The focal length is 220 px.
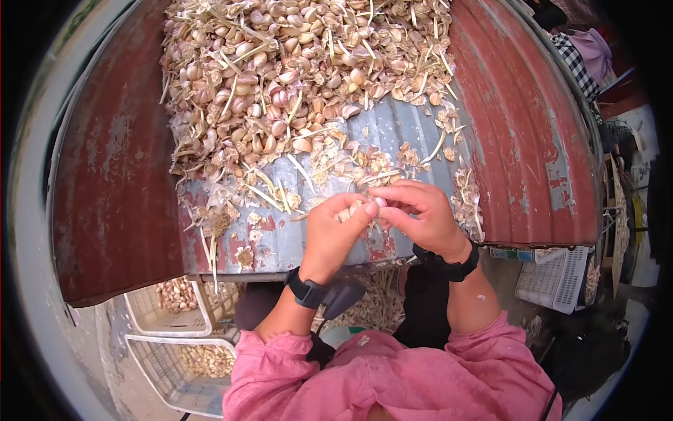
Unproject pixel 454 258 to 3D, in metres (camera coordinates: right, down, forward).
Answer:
(0.145, 0.060, 0.234)

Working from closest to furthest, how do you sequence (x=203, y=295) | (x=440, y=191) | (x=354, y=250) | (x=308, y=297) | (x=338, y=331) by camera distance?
(x=440, y=191) < (x=308, y=297) < (x=354, y=250) < (x=203, y=295) < (x=338, y=331)

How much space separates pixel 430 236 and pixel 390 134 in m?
0.229

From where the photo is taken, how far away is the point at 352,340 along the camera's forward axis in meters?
0.418

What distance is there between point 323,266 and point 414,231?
0.110 meters

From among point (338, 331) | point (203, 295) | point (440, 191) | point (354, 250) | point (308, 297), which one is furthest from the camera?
point (338, 331)

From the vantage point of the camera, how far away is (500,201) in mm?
305

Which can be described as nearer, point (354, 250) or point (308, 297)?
point (308, 297)

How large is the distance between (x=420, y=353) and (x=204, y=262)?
0.385 meters

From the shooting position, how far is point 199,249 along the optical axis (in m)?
0.325

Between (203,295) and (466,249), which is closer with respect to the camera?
(466,249)

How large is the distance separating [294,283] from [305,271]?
22 millimetres

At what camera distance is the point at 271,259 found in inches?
12.93

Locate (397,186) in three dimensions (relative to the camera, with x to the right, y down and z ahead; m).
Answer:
(0.068, -0.027, 0.235)

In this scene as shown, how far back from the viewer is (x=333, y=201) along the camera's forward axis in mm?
255

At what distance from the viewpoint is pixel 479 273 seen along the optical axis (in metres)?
0.237

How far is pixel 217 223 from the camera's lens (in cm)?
31.7

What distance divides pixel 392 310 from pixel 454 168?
56.6 cm

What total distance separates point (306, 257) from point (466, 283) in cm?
21.6

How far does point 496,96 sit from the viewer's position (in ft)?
0.854

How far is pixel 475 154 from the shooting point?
35.5 cm

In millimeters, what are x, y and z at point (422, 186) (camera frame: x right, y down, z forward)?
(97, -27, 230)
